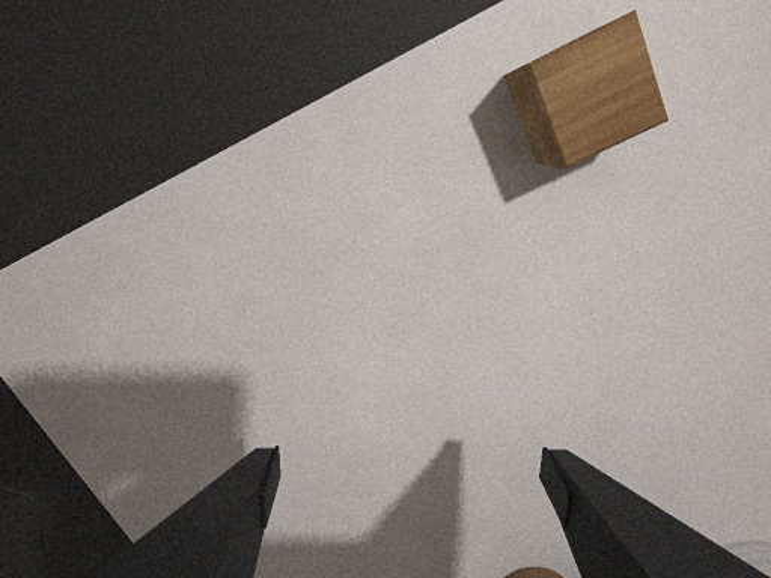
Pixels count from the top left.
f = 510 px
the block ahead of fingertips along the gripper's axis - 0.021 meters
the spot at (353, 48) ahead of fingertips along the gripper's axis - 0.050 meters
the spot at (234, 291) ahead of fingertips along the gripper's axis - 0.053 meters
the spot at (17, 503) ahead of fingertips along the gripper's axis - 0.057 meters
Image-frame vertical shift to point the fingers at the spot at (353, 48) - up
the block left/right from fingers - right: 0.044 meters
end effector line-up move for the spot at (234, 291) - left: 0.056 meters, up: 0.030 meters
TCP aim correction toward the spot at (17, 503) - left: 0.149 meters, down: 0.057 meters
